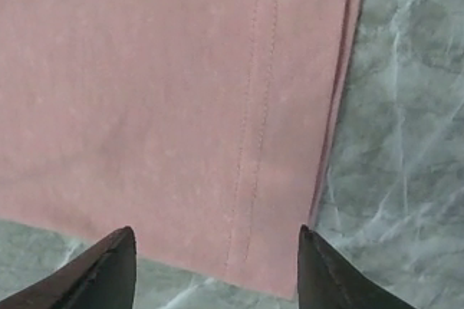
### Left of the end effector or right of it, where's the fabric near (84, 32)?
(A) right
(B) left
(B)

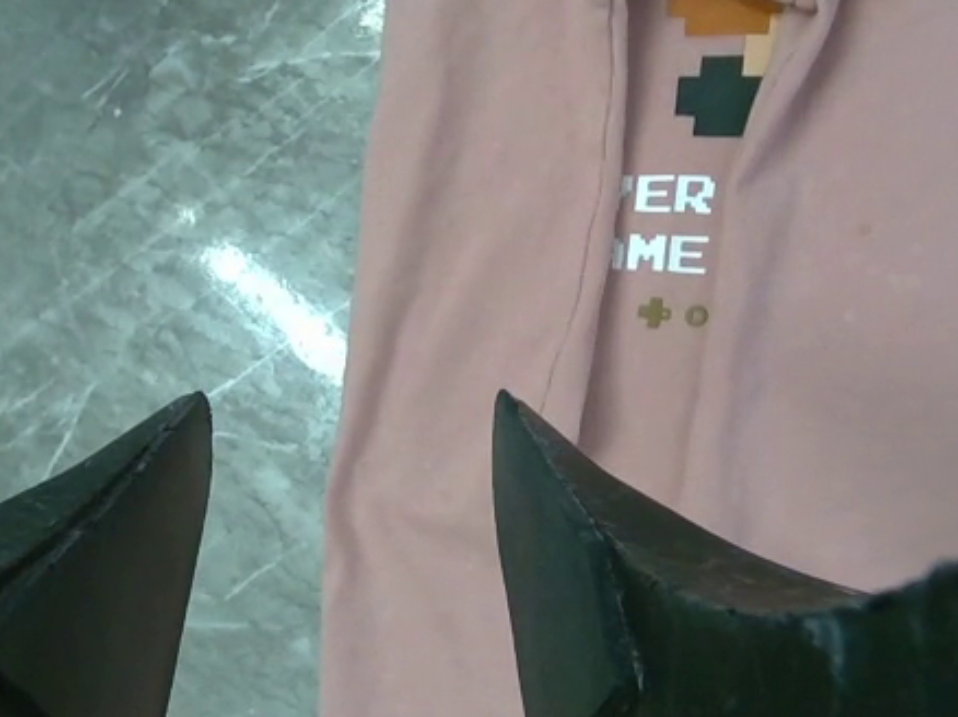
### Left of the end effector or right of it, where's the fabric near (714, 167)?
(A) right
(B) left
(A)

